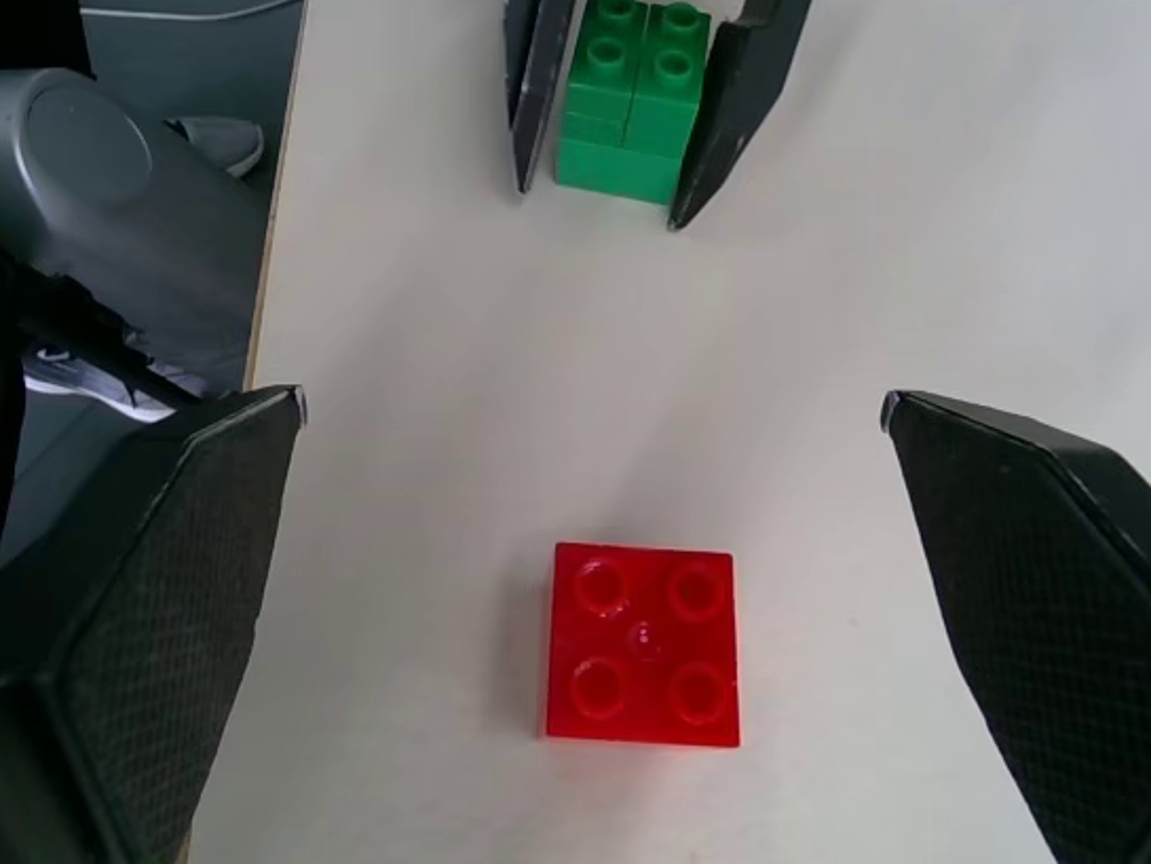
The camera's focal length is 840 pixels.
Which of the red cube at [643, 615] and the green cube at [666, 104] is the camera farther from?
green cube
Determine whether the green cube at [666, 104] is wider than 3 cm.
No.
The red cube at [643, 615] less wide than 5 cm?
Yes.
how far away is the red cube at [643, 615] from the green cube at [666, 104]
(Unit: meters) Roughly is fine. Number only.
0.11
